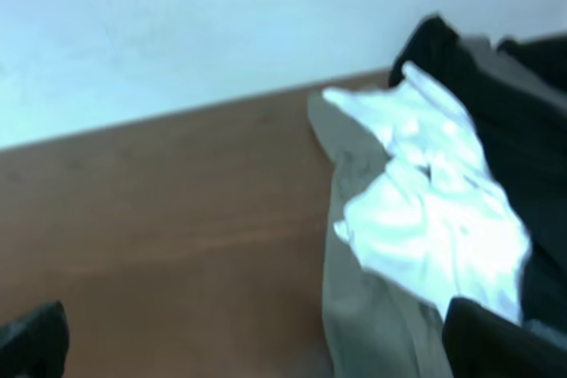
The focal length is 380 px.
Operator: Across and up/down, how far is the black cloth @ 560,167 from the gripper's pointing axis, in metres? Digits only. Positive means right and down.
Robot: (0.306, 0.065)
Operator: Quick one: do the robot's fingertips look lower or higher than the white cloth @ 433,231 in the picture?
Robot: lower
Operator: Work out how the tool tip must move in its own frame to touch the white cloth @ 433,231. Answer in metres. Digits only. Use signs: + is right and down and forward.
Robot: (0.162, 0.106, 0.227)
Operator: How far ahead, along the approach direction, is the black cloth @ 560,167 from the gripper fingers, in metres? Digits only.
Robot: 0.284
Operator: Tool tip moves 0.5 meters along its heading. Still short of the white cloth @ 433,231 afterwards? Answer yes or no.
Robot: no
